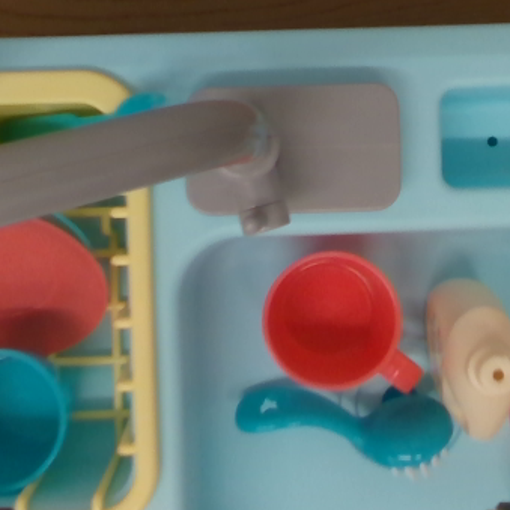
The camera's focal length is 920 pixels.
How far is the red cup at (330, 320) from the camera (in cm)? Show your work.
Real span ~ 5.8 cm
Endpoints: (262, 319), (400, 322)
Apparent span = sqrt((400 - 262)**2 + (322 - 319)**2) = 138 px
Distance = focal length * real span / apparent span = 920 * 5.8 / 138 = 38.7 cm
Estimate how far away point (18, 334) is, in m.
0.42
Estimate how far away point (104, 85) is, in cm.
36.1
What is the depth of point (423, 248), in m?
0.43
